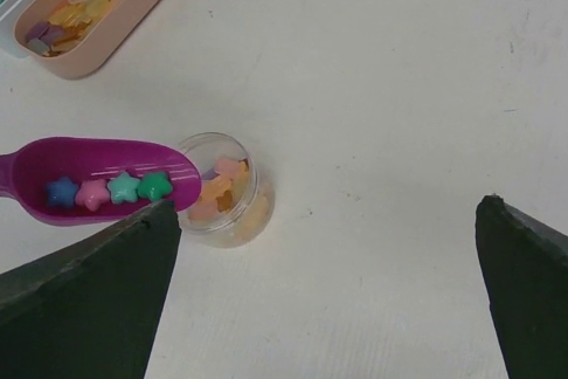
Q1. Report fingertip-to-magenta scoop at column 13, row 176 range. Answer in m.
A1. 0.246

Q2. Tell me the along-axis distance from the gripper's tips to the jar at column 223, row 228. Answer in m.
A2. 0.120

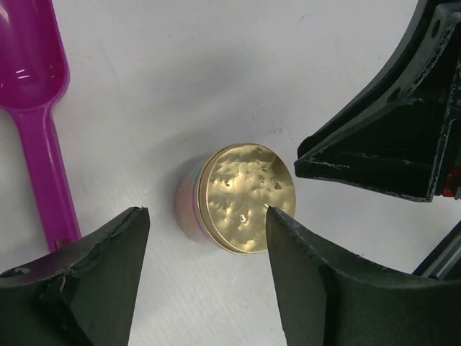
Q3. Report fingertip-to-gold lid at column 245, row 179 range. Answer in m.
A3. 0.094

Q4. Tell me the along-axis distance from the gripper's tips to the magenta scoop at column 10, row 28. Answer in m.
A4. 0.129

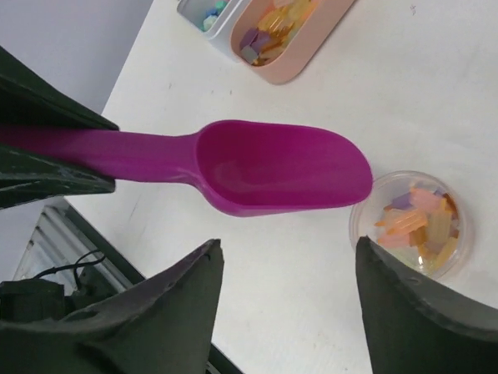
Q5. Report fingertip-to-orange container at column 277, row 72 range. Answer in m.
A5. 0.300

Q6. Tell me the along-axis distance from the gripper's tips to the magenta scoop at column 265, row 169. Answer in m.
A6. 0.065

